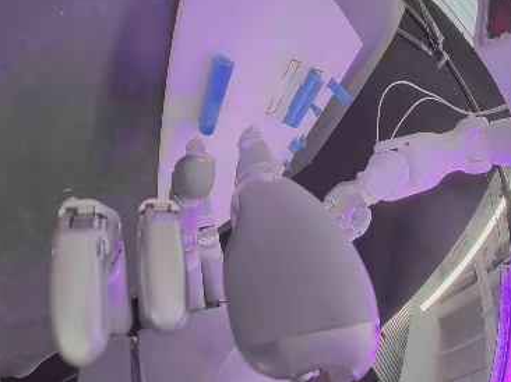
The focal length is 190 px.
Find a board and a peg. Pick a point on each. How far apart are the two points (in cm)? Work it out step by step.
Board: pixel (270, 16), depth ≈ 11.8 cm
Peg: pixel (215, 92), depth ≈ 12.2 cm
Difference in the image plane ≈ 6.8 cm
Depth difference = 12.2 - 11.8 = 0.4 cm
Total distance = √(difference in the image plane² + depth difference²) = √(6.8² + 0.4²) = 6.8 cm
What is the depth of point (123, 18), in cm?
6.5
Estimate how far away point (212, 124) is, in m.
0.142
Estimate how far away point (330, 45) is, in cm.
20.5
